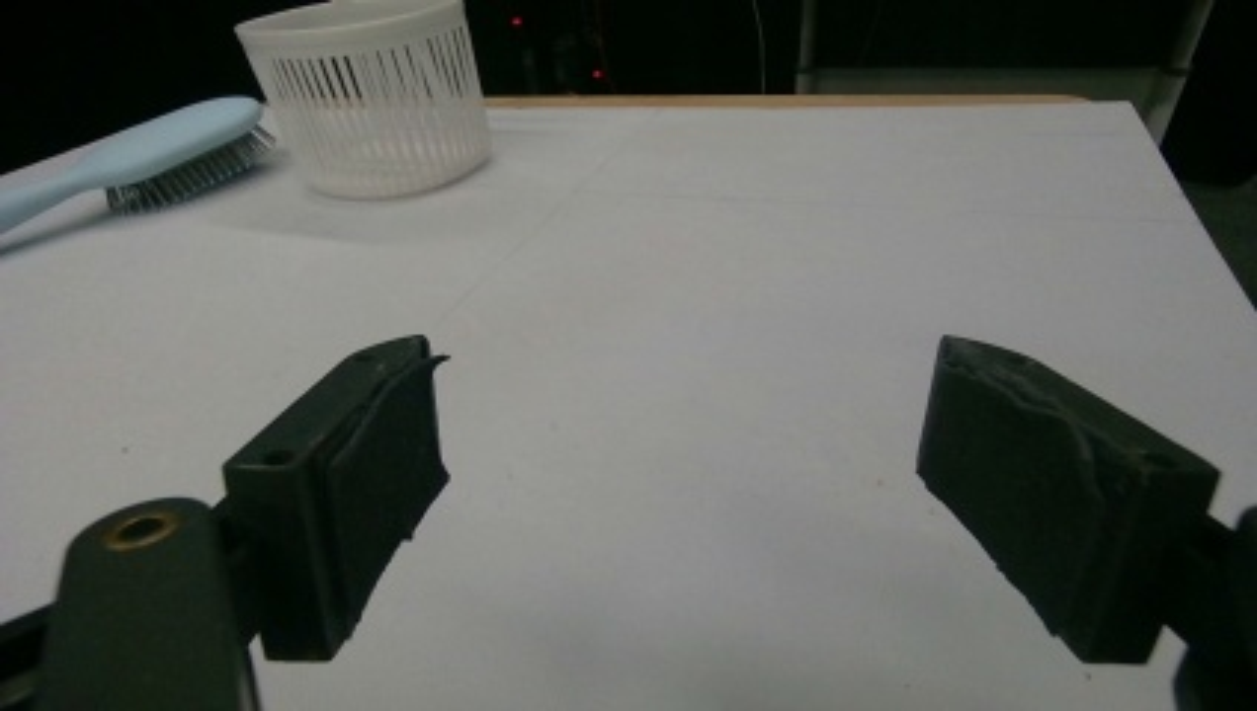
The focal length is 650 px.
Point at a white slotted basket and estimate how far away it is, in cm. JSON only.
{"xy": [363, 66], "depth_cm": 32.8}
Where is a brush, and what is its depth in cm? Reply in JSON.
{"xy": [191, 149], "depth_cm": 40.4}
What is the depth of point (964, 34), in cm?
143.6
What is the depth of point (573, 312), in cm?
25.8
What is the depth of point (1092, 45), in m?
1.358
